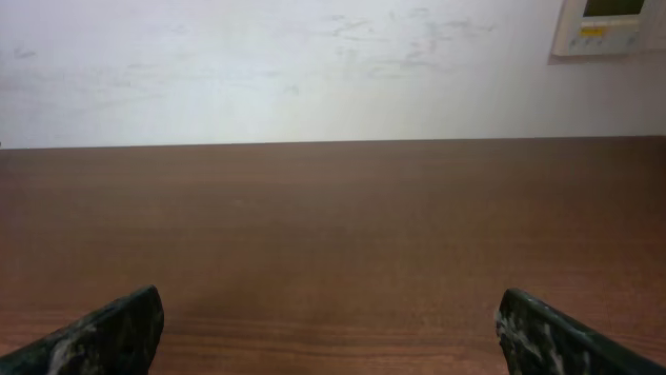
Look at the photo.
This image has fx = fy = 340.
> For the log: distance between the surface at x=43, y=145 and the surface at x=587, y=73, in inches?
38.8 in or so.
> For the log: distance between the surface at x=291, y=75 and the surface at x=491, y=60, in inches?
12.9 in or so.
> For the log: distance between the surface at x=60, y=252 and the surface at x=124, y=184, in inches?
6.1 in or so.
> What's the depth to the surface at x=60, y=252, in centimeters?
Maybe 38.5 cm.
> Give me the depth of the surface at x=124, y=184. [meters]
That's 0.519 m.
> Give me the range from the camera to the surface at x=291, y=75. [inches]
I'd estimate 22.5 in.
